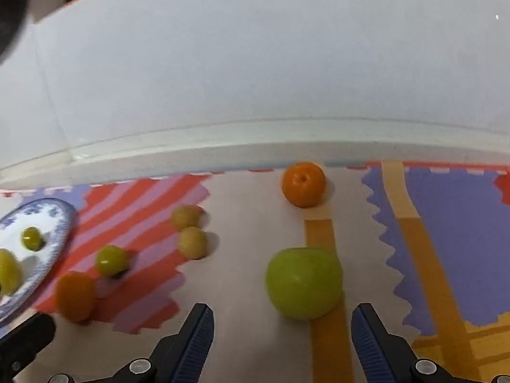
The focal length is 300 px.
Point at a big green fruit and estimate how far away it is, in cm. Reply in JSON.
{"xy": [303, 279], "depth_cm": 17.1}
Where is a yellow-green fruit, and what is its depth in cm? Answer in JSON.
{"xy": [191, 242], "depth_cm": 22.9}
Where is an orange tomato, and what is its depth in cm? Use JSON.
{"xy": [303, 184], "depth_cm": 26.2}
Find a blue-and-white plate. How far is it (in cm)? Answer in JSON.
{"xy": [53, 217], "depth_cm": 28.8}
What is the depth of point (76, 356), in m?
0.169
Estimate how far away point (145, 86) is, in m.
0.267
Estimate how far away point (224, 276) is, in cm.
22.5
